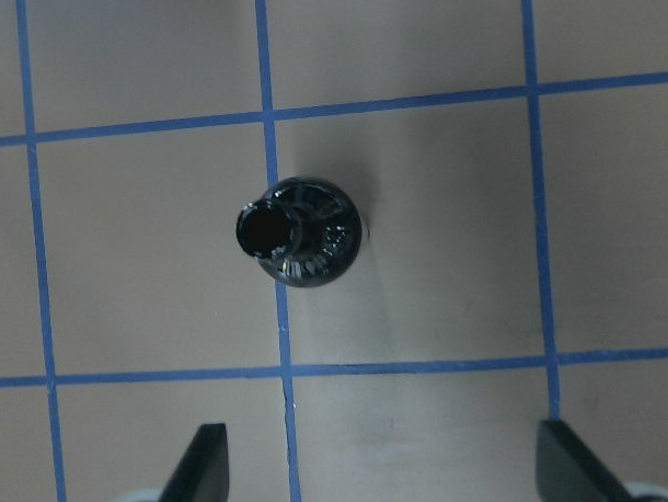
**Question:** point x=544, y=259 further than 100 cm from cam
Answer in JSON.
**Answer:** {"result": false}

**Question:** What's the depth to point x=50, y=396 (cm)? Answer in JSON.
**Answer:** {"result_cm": 50.3}

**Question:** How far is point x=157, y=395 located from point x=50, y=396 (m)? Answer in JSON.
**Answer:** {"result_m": 0.110}

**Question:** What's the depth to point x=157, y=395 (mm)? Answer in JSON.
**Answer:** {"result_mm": 490}

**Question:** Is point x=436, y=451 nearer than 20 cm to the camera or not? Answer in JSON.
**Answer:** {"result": false}

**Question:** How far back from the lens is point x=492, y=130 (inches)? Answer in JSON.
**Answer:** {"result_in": 17.7}

